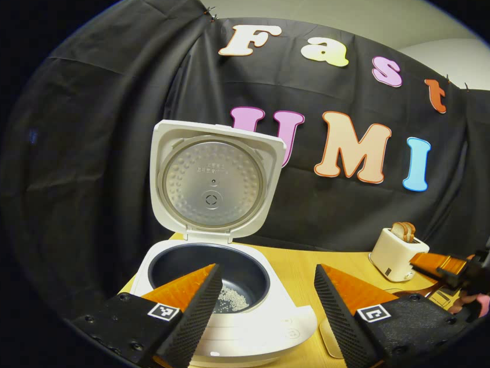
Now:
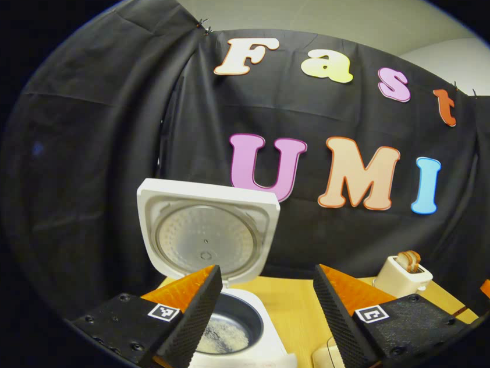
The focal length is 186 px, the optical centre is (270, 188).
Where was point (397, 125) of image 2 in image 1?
[389, 106]
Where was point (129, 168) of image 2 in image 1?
[132, 135]
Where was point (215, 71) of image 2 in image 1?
[220, 52]
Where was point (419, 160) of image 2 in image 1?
[410, 139]
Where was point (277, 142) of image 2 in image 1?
[276, 114]
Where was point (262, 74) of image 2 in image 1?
[264, 56]
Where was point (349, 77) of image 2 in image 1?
[345, 62]
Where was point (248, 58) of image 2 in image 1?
[251, 42]
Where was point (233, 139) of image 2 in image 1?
[234, 111]
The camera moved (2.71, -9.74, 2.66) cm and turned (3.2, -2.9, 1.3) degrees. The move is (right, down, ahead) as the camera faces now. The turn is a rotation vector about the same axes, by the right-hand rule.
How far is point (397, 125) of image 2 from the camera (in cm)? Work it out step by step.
In image 1: (389, 106)
Lens distortion: too large to triangulate
Estimated depth: about 60.7 cm
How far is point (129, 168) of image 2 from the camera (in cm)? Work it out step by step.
In image 1: (132, 135)
Lens distortion: too large to triangulate
Estimated depth: about 52.8 cm
